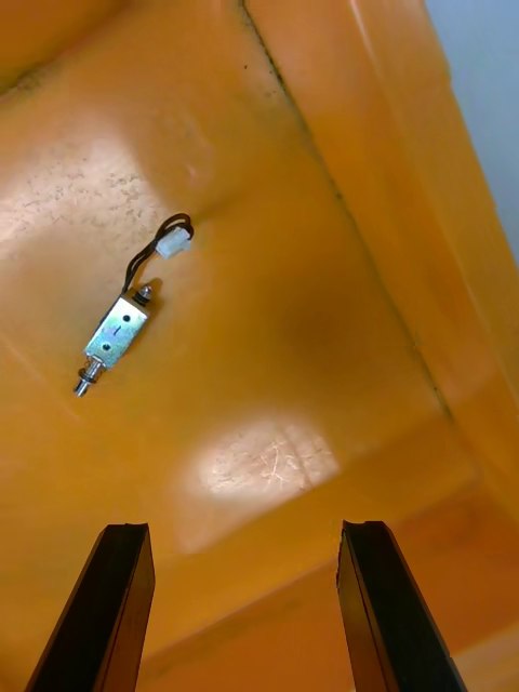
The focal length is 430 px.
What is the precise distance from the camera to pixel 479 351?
138 millimetres

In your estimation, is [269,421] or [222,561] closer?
[269,421]

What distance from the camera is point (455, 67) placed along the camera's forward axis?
16.2cm

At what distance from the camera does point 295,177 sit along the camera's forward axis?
17.0 cm

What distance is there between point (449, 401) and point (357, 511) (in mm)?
78

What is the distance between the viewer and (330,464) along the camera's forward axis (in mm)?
218

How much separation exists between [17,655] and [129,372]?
7.65 inches

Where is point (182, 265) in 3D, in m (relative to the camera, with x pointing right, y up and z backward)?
(-0.028, 0.029, -0.177)

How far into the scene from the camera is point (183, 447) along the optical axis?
0.207 meters

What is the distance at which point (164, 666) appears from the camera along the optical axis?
0.811 ft

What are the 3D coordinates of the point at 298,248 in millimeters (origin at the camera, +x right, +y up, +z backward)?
(21, 37, -179)

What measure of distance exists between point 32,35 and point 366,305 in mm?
159

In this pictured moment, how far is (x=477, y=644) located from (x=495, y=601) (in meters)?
0.020

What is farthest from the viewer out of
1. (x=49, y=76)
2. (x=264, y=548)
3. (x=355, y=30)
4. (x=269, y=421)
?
(x=264, y=548)

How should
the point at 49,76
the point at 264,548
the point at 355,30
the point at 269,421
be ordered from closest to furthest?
the point at 355,30
the point at 49,76
the point at 269,421
the point at 264,548

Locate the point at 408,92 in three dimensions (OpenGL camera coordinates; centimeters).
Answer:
(3.9, 5.9, -10.2)

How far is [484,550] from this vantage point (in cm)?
20.2

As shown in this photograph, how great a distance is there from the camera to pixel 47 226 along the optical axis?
167 millimetres

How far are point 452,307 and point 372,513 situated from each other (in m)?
0.141

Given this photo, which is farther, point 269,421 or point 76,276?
point 269,421

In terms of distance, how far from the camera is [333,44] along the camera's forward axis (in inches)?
4.39

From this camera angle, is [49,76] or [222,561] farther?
[222,561]

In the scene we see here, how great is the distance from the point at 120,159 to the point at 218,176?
3.8 cm
